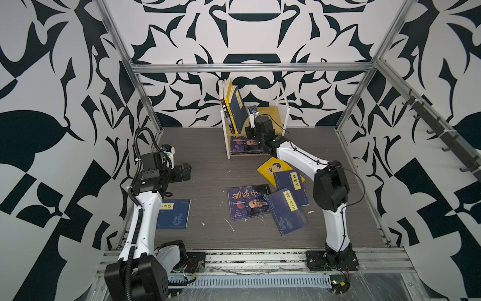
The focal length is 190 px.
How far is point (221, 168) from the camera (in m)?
1.050
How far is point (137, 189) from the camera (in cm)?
54.3
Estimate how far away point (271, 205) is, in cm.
88.3
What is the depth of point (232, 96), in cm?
81.8
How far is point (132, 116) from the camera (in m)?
1.001
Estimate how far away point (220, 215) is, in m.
0.873
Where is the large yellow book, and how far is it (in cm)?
(228, 88), 81.7 cm
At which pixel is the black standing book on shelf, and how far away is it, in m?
(221, 91), 0.799 m
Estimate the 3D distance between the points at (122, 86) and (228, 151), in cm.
59.1
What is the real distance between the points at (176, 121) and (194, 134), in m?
0.144
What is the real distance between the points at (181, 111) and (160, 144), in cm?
24.5
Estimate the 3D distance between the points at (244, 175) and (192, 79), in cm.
59.1
